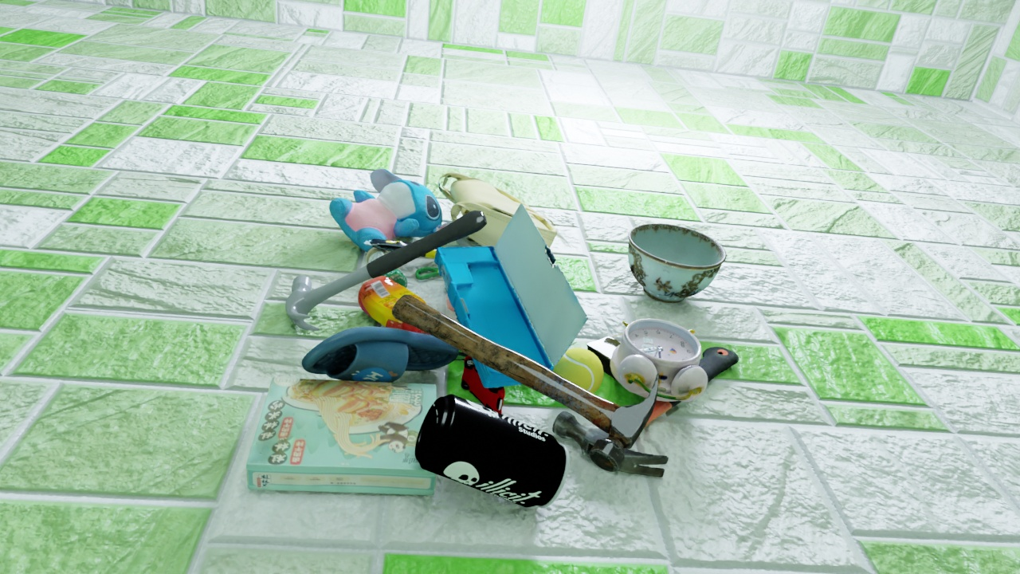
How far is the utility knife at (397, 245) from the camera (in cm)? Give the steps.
Opposite edges: (369, 243), (436, 252)
Real size parallel to the image plane ≈ 11.1 cm
Size in the image = √((436 − 369)² + (252 − 243)²) = 68 px
Focal length ≈ 730 px
Depth = focal length × real size / size in the image = 730 × 11.1 / 68 = 119.2 cm
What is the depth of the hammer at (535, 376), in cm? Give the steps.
Opposite edges: (392, 311), (669, 405)
Real size parallel to the image plane ≈ 33.3 cm
Size in the image = √((669 − 392)² + (405 − 311)²) = 293 px
Depth = focal length × real size / size in the image = 730 × 33.3 / 293 = 83.0 cm
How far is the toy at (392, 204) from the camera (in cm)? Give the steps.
Opposite edges: (352, 242), (428, 188)
Real size parallel to the image plane ≈ 15.9 cm
Size in the image = √((428 − 352)² + (242 − 188)²) = 93 px
Depth = focal length × real size / size in the image = 730 × 15.9 / 93 = 124.8 cm
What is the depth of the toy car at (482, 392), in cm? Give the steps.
Opposite edges: (466, 356), (500, 413)
Real size parallel to the image plane ≈ 8.4 cm
Size in the image = √((500 − 466)² + (413 − 356)²) = 66 px
Depth = focal length × real size / size in the image = 730 × 8.4 / 66 = 92.9 cm
